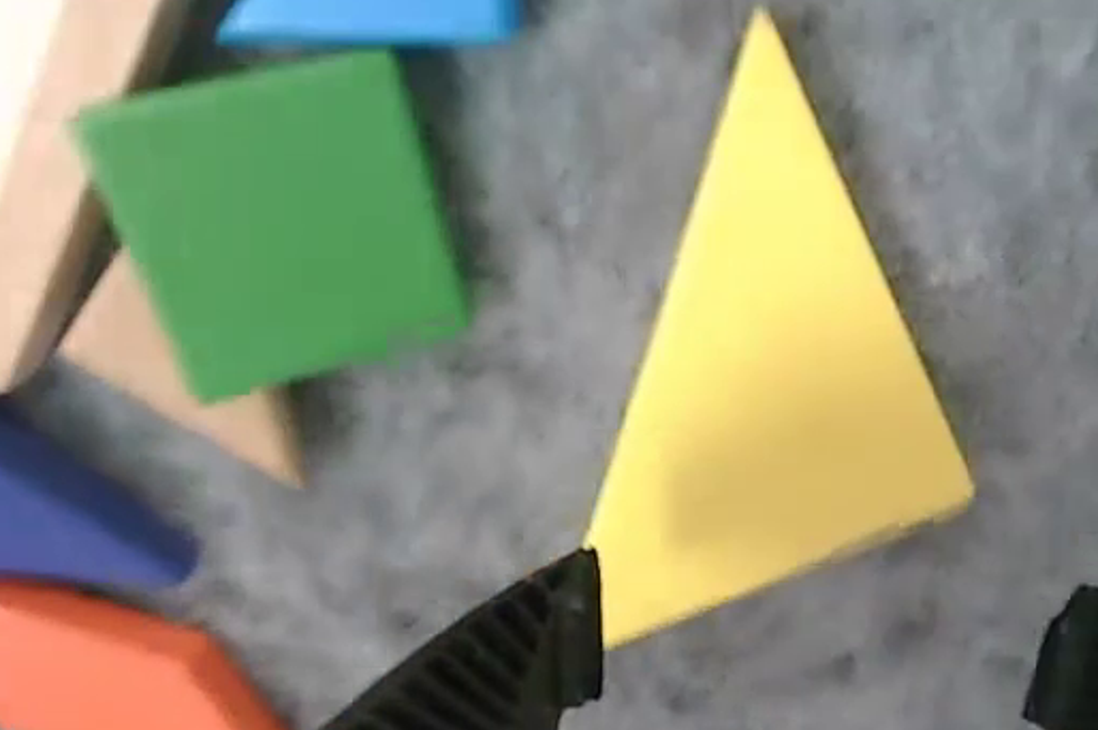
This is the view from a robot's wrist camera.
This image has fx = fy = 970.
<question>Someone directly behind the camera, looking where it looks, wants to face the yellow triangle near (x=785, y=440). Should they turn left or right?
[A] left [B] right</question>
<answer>[B]</answer>
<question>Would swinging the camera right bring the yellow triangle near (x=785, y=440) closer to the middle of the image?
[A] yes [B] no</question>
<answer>[A]</answer>
